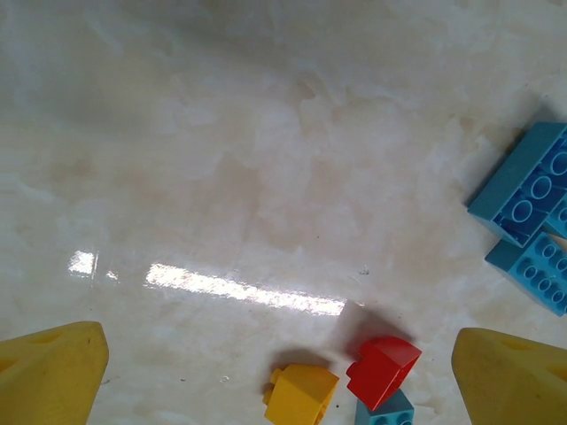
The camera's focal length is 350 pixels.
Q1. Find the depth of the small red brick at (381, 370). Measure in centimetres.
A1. 19.6 cm

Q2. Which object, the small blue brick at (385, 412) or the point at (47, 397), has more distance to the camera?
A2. the small blue brick at (385, 412)

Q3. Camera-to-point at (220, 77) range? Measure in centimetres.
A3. 16.1 cm

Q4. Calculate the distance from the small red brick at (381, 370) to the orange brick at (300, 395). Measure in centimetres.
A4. 4.8 cm

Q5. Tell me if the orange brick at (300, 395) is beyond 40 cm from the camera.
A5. no

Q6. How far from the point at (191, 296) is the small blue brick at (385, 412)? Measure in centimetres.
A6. 14.6 cm

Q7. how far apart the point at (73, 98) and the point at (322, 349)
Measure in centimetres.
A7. 19.2 cm

